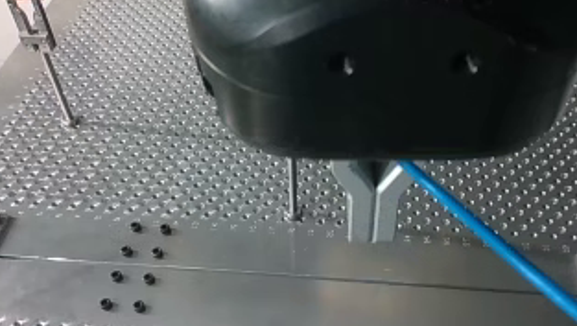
What's the range from the camera to pixel (222, 301)? Round it. Answer in a sentence.
Relative to the camera, pixel (222, 301) sits at a depth of 52 centimeters.
Need depth of pixel (69, 150) from the camera. Round it. Answer in a sentence.
The scene depth at pixel (69, 150) is 67 centimeters.
Find the depth of pixel (225, 299). Round it. Answer in a sentence.
The estimated depth of pixel (225, 299) from the camera is 52 centimeters.
Work out how far pixel (461, 232) is from the camera's viewpoint. Round it. Answer in a sentence.
Looking through the camera, pixel (461, 232) is about 57 centimeters away.
Estimate how far from the lens pixel (39, 41) is. Round it. Answer in a sentence.
The z-distance from the camera to pixel (39, 41) is 61 centimeters.
What's the depth to pixel (539, 253)? Round it. Answer in a sentence.
The camera's distance to pixel (539, 253) comes out to 54 centimeters.
What depth would a depth sensor at the camera report for pixel (128, 315)? Round it. Answer in a sentence.
Pixel (128, 315) appears at a camera distance of 51 centimeters.
how far away is pixel (222, 301) from pixel (69, 150)
Round it. Answer in a sentence.
A string stretched from pixel (69, 150) to pixel (222, 301) would measure 28 centimeters.
